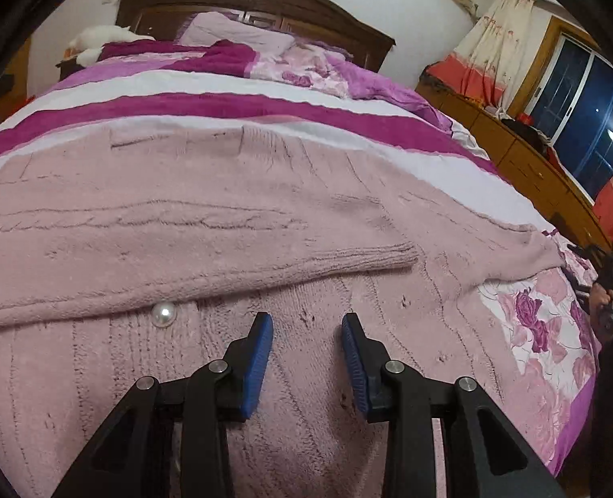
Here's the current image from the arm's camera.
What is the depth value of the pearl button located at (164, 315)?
10 centimetres from the camera.

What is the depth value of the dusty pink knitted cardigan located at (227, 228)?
15 centimetres from the camera.

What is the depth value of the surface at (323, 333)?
12 centimetres from the camera.

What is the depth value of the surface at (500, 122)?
130 centimetres from the camera.

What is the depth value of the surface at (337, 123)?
39 centimetres from the camera.

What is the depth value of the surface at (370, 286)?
15 centimetres from the camera.

